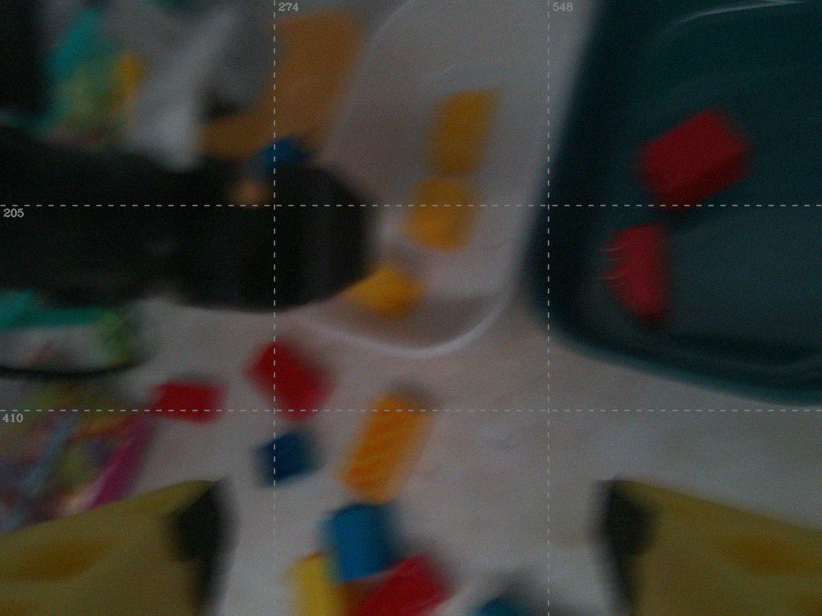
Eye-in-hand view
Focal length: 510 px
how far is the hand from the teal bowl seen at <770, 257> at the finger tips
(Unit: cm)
Approximately 25.9 centimetres.
